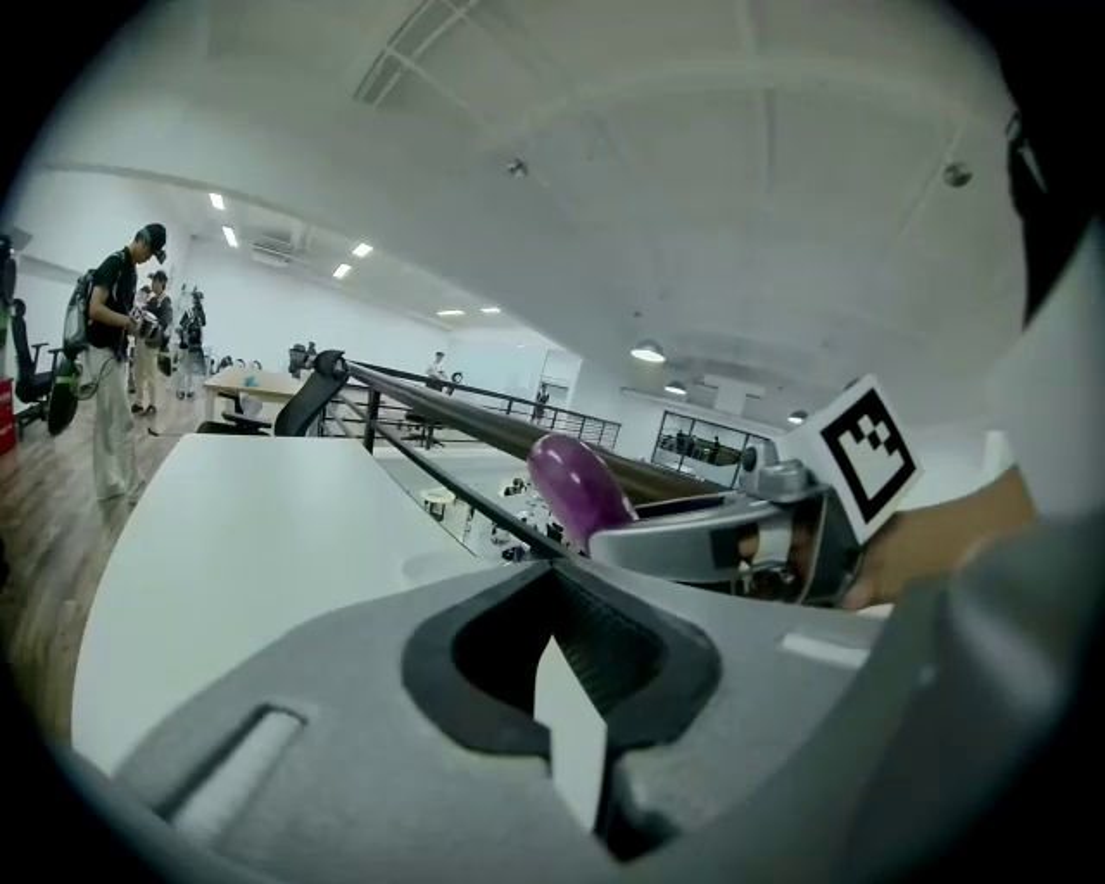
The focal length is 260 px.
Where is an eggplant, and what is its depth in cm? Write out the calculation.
Location: (579, 489)
Endpoints: (549, 505), (606, 467)
Apparent span = sqrt((606 - 549)^2 + (505 - 467)^2) = 69 px
True span: about 4.1 cm
Depth = focal length * true span / apparent span = 260 * 4.1 / 69 = 15.4 cm
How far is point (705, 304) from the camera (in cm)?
381.8
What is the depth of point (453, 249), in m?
2.456
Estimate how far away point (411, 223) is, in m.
1.975
